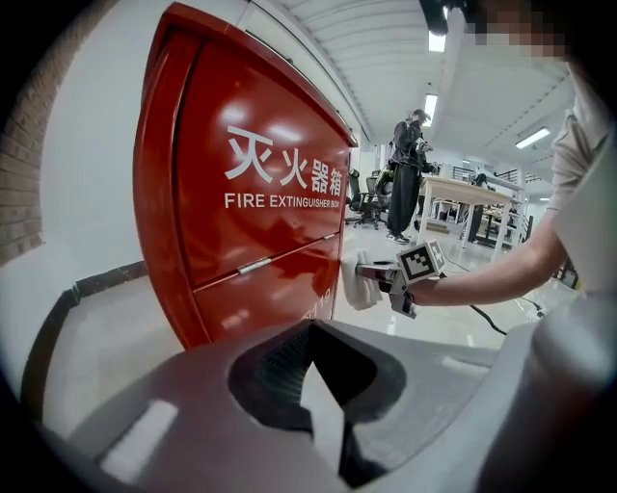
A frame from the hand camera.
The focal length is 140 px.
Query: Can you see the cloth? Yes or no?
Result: Yes
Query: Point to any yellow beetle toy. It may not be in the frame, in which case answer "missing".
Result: missing
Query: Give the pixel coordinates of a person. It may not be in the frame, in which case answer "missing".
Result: (x=405, y=174)
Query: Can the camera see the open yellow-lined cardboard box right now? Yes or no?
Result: No
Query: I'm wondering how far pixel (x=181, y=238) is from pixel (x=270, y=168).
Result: 0.097 m or so.
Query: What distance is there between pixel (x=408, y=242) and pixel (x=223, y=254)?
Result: It's about 2.089 m.
